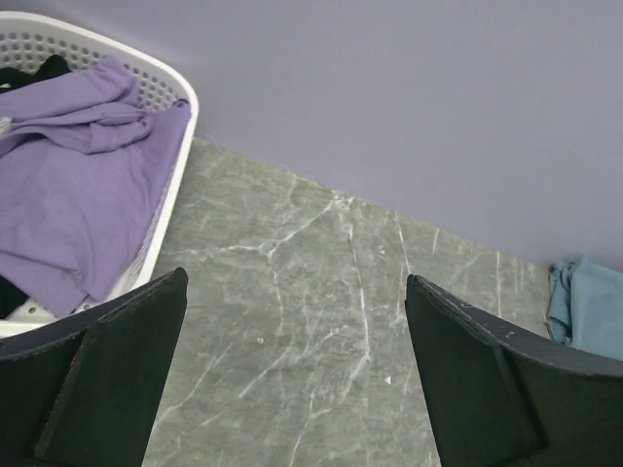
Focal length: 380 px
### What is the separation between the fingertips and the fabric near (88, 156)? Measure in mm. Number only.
367

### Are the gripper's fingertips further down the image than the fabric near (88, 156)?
yes

